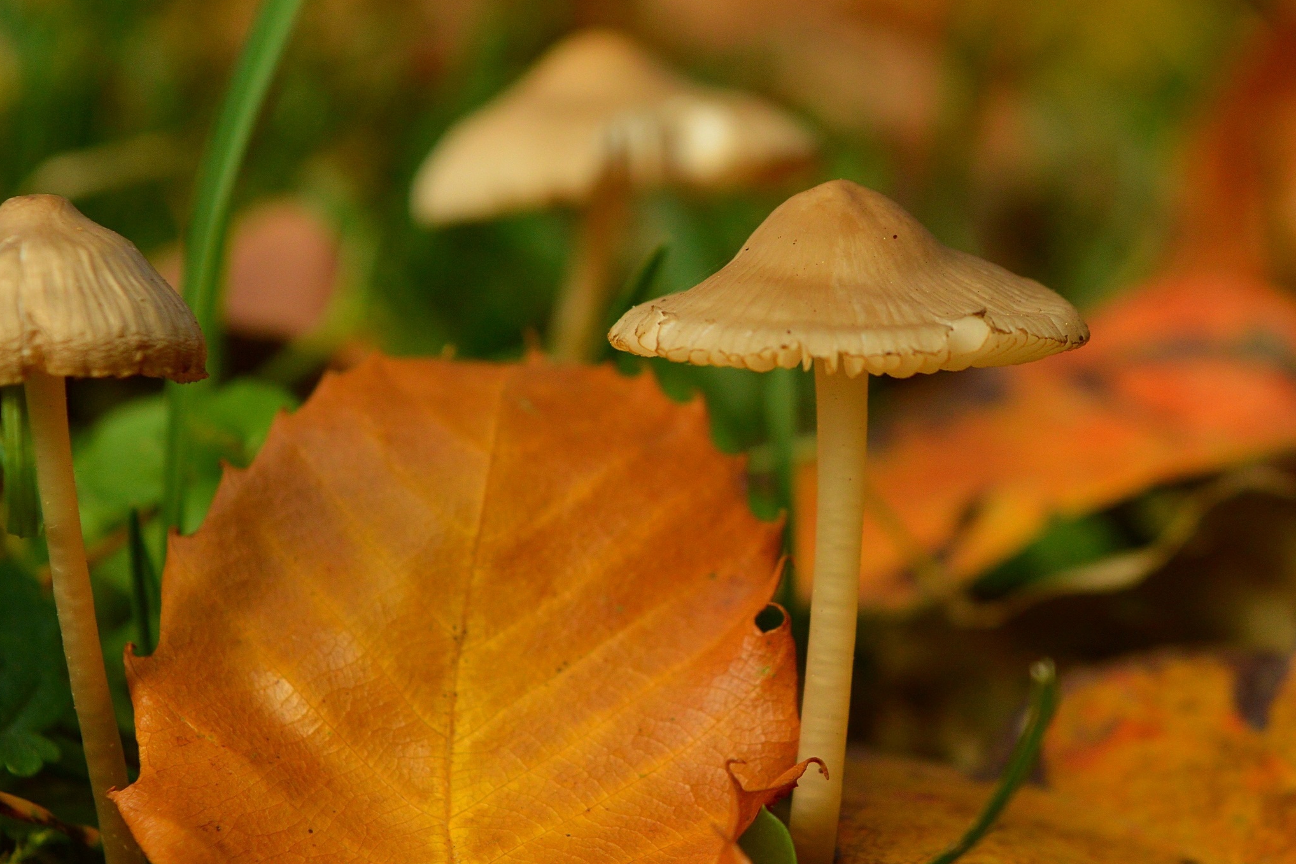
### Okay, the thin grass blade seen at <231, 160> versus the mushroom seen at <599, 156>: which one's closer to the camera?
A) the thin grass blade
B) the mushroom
A) the thin grass blade

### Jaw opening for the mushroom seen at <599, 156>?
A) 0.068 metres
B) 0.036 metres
B) 0.036 metres

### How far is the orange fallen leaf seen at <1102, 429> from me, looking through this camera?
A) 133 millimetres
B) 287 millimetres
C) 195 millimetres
C) 195 millimetres

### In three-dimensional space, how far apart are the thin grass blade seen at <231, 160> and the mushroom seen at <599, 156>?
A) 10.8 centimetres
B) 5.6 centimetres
B) 5.6 centimetres

